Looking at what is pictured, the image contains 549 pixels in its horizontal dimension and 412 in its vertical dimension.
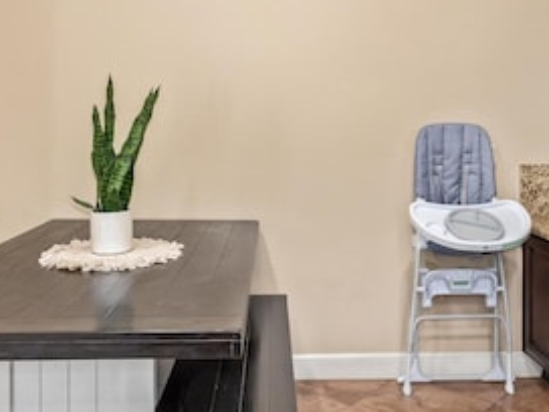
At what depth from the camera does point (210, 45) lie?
2951mm

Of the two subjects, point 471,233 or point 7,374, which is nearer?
point 7,374

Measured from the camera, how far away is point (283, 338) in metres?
2.28

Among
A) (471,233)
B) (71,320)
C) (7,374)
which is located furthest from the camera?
(471,233)

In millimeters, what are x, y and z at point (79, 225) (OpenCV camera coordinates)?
(-912, 69, 2774)

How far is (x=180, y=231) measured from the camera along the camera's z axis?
262cm

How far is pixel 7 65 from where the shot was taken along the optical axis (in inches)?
116

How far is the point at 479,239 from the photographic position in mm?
2664

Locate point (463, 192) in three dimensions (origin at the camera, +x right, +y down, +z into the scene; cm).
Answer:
(98, -8, 295)

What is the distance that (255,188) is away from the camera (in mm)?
3073

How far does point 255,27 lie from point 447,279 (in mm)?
1629

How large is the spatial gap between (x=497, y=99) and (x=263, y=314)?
170 cm

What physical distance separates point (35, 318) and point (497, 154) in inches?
97.2

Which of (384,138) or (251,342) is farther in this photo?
(384,138)

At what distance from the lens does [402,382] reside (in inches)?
124

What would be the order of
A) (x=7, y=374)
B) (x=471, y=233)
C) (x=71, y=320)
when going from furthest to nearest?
(x=471, y=233) → (x=7, y=374) → (x=71, y=320)

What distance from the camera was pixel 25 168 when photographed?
9.94 ft

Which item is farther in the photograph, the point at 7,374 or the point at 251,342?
the point at 251,342

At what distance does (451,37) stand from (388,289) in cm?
141

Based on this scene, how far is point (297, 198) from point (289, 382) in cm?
130

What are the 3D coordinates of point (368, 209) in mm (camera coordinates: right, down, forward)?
(512, -2, 3103)

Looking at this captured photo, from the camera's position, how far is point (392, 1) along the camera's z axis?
2.94 meters

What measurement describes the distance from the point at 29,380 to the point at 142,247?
56 centimetres
